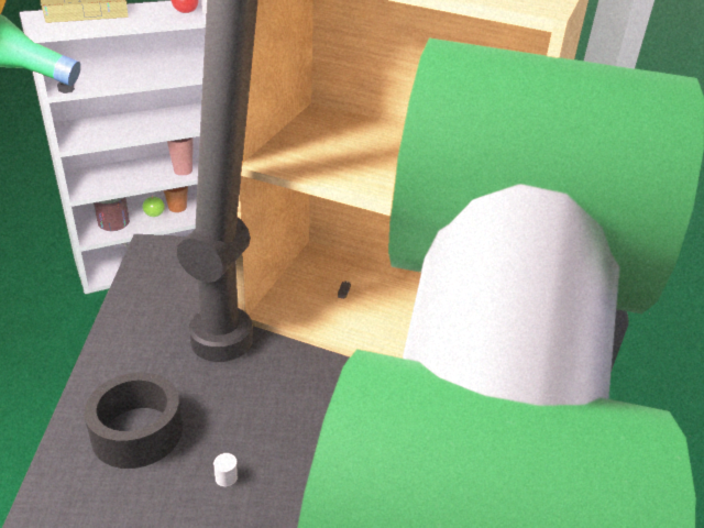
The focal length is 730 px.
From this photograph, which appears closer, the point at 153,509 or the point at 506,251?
the point at 506,251

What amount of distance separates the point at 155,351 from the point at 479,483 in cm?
81.7

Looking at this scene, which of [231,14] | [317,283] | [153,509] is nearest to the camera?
[231,14]

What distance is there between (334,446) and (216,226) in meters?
0.652

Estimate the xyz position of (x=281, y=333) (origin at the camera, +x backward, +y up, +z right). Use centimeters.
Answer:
(-100.8, -9.6, -9.7)

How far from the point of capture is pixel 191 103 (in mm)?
2083

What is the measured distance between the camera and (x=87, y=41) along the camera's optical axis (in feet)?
6.133

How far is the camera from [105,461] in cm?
82.7

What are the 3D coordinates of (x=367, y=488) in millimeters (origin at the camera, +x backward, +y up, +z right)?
(-214, -66, 5)

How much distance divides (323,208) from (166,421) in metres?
0.430

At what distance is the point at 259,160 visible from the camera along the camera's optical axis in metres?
0.890

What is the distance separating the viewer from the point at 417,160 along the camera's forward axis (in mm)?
279

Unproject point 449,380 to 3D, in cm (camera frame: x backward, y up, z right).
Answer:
(-24.5, -3.9, 3.3)

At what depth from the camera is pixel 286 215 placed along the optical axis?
3.454 ft

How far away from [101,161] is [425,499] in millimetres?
2020

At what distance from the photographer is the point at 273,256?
3.442 feet

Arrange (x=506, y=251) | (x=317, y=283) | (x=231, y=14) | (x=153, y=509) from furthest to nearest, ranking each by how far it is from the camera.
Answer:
1. (x=317, y=283)
2. (x=153, y=509)
3. (x=231, y=14)
4. (x=506, y=251)

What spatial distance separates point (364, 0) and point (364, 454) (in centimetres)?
79.6

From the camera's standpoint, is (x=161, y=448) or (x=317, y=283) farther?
(x=317, y=283)

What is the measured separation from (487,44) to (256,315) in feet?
1.546

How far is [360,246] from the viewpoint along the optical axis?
3.726ft

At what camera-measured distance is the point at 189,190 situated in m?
2.240
